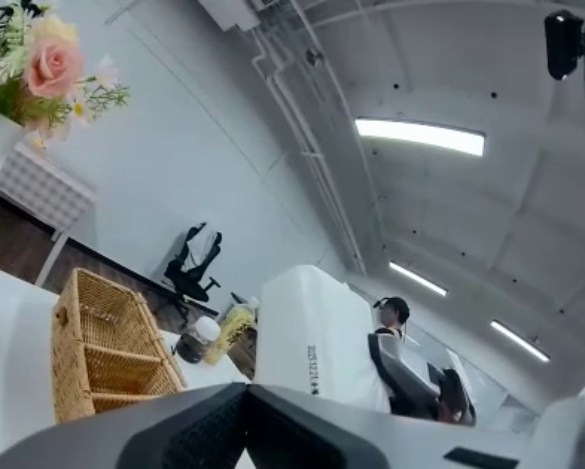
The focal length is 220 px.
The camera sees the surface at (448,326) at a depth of 4273 millimeters.
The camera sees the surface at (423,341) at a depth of 4308 millimeters.
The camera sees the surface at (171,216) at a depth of 2379 millimeters.
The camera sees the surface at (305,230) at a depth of 4144 millimeters.
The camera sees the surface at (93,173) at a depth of 1666 millimeters.
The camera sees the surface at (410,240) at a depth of 4632 millimeters.
